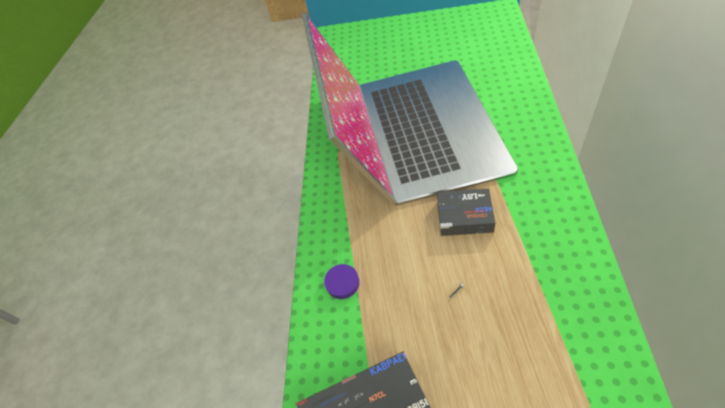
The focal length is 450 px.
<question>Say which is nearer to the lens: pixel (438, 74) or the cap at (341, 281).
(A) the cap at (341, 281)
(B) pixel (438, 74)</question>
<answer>A</answer>
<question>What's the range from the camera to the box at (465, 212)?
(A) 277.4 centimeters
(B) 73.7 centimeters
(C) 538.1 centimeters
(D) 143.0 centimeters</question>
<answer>B</answer>
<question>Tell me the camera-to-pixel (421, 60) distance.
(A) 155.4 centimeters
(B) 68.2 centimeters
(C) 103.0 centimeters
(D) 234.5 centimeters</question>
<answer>C</answer>
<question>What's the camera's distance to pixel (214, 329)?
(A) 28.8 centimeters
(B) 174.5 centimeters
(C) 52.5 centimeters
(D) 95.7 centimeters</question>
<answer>B</answer>
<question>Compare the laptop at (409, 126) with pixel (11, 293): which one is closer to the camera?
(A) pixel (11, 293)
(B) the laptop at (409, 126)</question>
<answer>B</answer>
